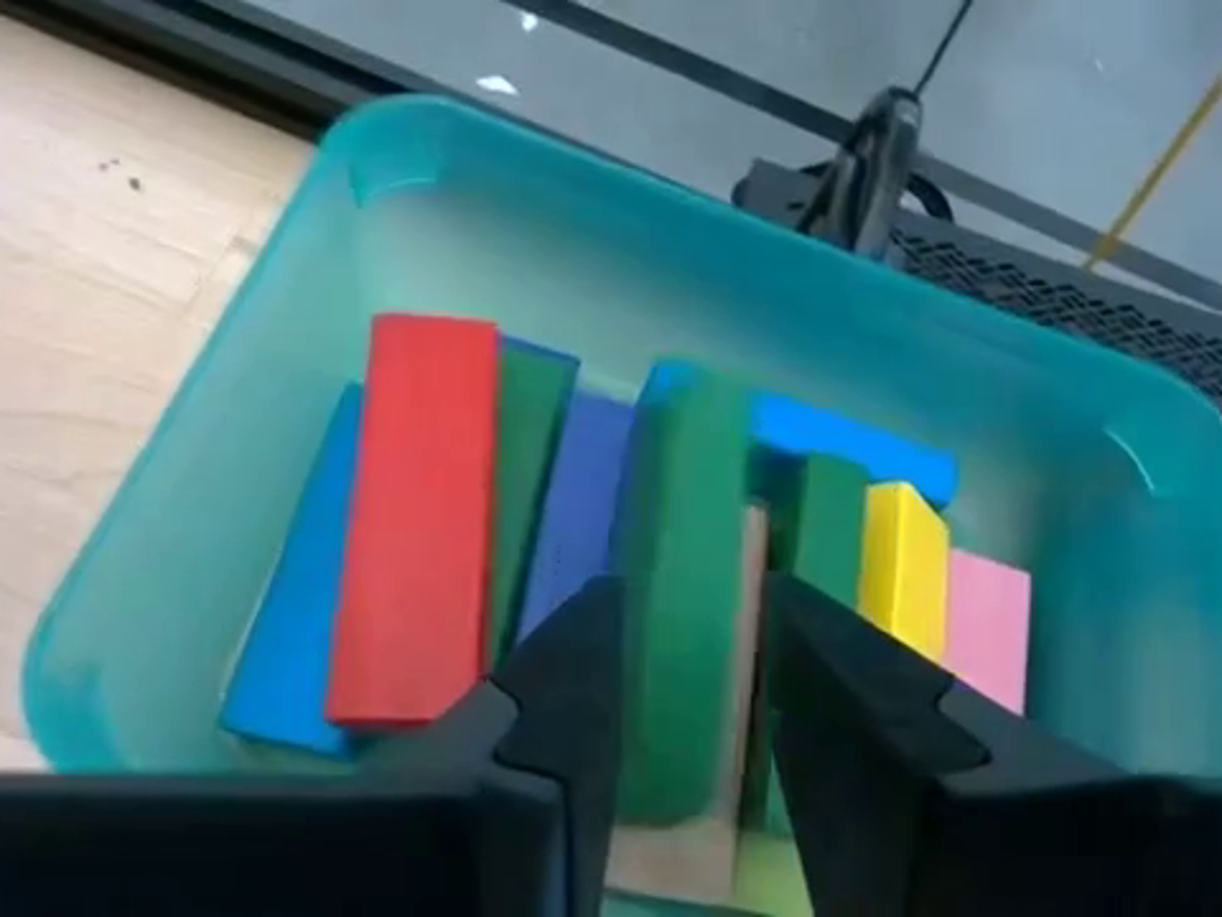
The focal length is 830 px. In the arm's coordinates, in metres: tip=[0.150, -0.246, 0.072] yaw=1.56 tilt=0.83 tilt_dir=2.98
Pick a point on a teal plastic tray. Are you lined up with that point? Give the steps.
Teal plastic tray: pixel (176, 551)
Where the gripper would land if lowered straight down: (599, 706)
Error right in the picture ≈ -0.075 m
Error up in the picture ≈ 0.012 m
Picture right, in the arm's axes = (cos(yaw), sin(yaw)) = (cos(1.56), sin(1.56)) = (0.011, 1.000)
Picture up, in the arm's axes = (-sin(yaw), cos(yaw)) = (-1.000, 0.011)
Move = error right × picture right + error up × picture up = -0.075 × (0.011, 1.000) + 0.012 × (-1.000, 0.011) = (-0.013, -0.075) m
Goal = tip + move = (0.150, -0.246) + (-0.013, -0.075) = (0.137, -0.321) m
Length of the move = √((-0.013)² + (-0.075)²) = 0.076 m
Lined up (within 0.02 m)? 0.076 ≥ 0.02, so no
